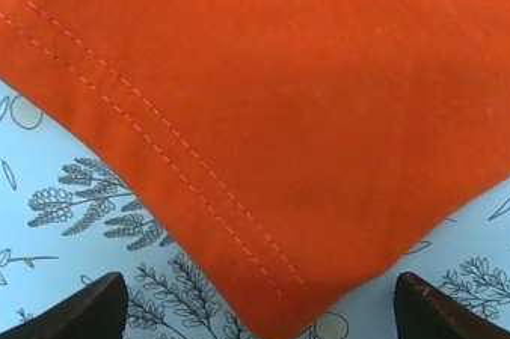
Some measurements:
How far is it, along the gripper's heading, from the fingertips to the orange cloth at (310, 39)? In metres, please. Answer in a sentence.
Counting only the direction the gripper points, the orange cloth at (310, 39) is ahead of the jaw tips by 0.04m.

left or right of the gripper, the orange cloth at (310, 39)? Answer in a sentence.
In the photo, the orange cloth at (310, 39) is found to the right of the gripper.

